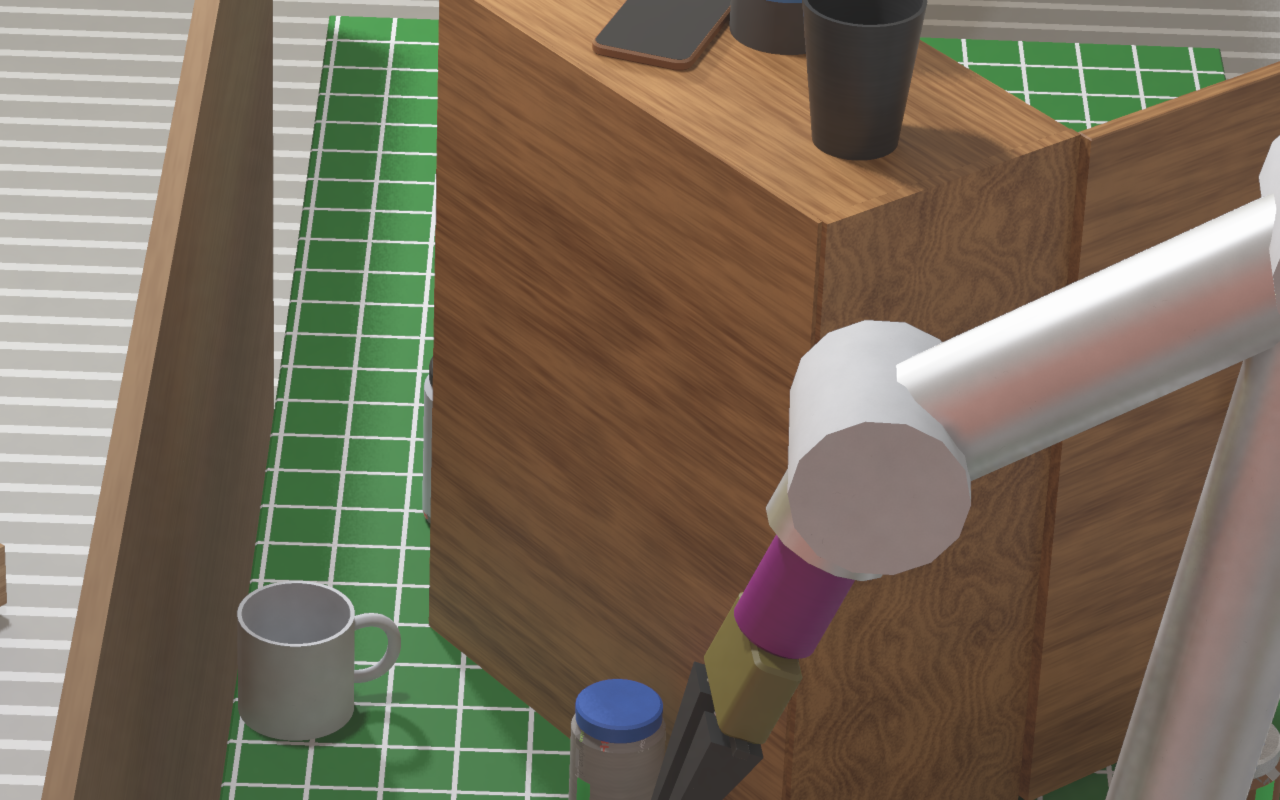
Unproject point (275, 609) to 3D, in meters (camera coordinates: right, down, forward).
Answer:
(-0.270, 0.155, 3.644)

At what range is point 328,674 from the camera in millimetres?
3589

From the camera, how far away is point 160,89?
586.6cm

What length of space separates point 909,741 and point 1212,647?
56.1cm

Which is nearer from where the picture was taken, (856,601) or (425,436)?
(856,601)

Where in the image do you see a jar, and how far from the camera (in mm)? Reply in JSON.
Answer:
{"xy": [616, 742], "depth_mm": 3428}

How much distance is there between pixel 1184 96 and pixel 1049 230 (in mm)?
135

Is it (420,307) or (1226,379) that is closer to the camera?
(1226,379)

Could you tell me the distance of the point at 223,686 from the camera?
429.0 centimetres

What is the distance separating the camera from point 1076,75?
14.944ft

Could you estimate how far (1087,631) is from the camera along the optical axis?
3.525m

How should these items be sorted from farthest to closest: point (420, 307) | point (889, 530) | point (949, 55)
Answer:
point (949, 55)
point (420, 307)
point (889, 530)

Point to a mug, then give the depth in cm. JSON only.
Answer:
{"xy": [302, 659], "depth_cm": 357.3}

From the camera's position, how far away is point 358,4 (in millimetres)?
6074

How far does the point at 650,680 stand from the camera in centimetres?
350.9

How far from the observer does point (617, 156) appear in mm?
3341

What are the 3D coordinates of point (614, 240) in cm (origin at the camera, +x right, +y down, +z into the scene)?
(-1.8, -11.0, 337.5)

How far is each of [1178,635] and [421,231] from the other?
1434 mm

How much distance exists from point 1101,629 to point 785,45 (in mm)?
498
